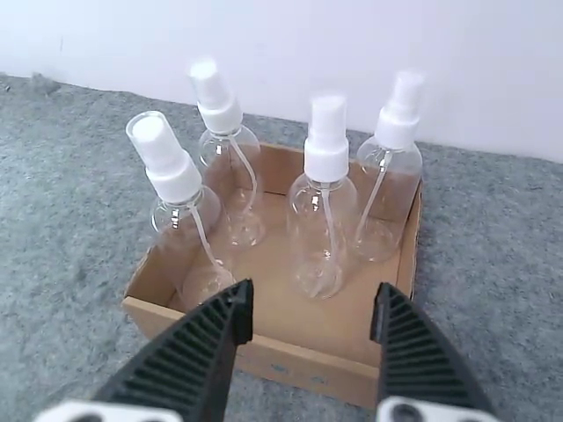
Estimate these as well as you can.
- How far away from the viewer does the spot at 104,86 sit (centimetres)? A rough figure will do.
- The spot at 104,86 sits about 47 centimetres away.
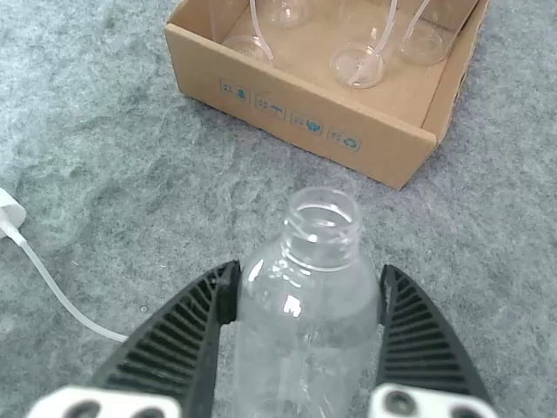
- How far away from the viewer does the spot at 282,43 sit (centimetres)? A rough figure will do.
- The spot at 282,43 sits about 28 centimetres away.
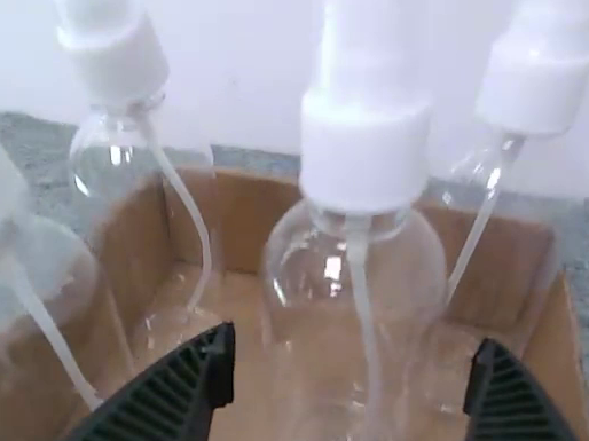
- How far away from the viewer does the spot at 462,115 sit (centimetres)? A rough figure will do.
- The spot at 462,115 sits about 30 centimetres away.
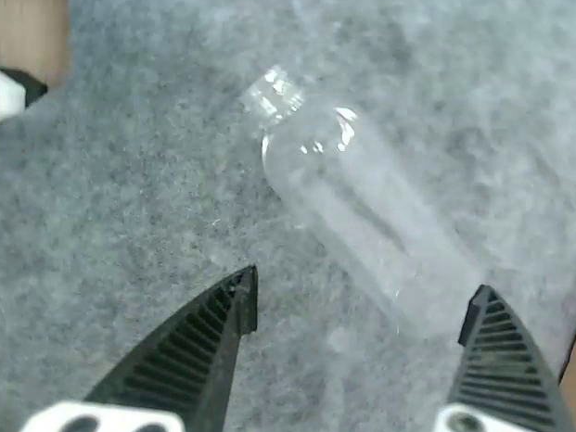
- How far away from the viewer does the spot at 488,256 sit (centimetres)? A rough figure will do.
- The spot at 488,256 sits about 20 centimetres away.
